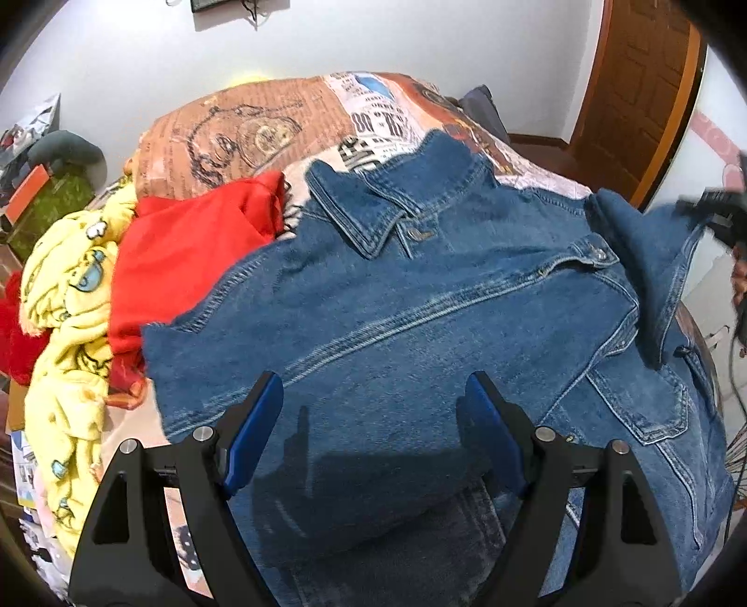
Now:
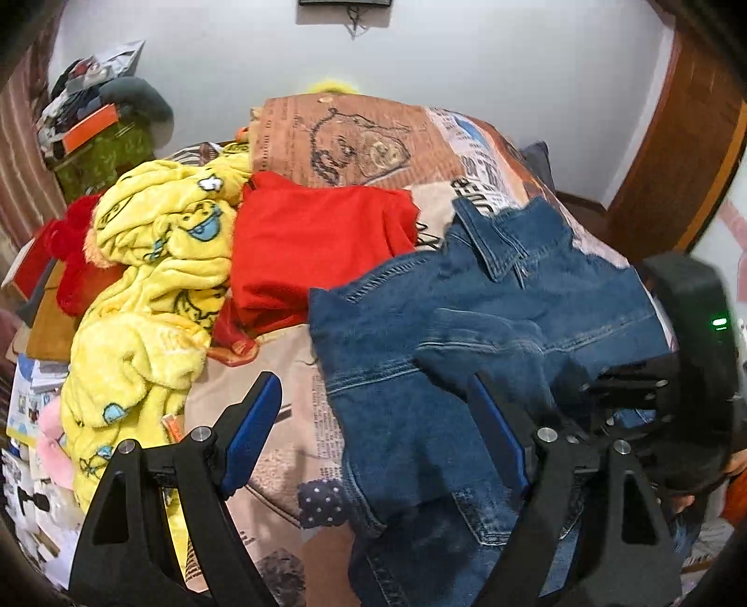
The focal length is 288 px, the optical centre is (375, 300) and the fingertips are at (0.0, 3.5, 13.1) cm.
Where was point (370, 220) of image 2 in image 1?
[228, 221]
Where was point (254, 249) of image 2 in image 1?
[121, 289]
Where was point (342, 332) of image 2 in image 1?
[159, 373]
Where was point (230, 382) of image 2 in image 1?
[129, 426]
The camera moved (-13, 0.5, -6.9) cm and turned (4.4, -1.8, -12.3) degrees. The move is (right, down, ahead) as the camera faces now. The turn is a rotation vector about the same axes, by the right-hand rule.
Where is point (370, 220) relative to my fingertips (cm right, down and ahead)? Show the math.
Match in image 1: (228, 221)
Lens distortion: too large to triangulate
Estimated depth ≈ 35.7 cm
Right of the camera ≈ -0.5 cm
Down from the camera ≈ -10.3 cm
Offset = (right, down, depth) − fingertips = (-0.5, -10.3, 35.7) − (0.0, 3.5, 13.1) = (-0.5, -13.8, 22.6) cm
Would the fingertips close on that exact spot? no
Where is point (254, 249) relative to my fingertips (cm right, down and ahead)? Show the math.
Match in image 1: (121, 289)
Lens distortion: too large to triangulate
Estimated depth ≈ 30.4 cm
Right of the camera ≈ -13.7 cm
Down from the camera ≈ -5.9 cm
Offset = (right, down, depth) − fingertips = (-13.7, -5.9, 30.4) − (0.0, 3.5, 13.1) = (-13.7, -9.4, 17.3) cm
Would the fingertips close on that exact spot? no
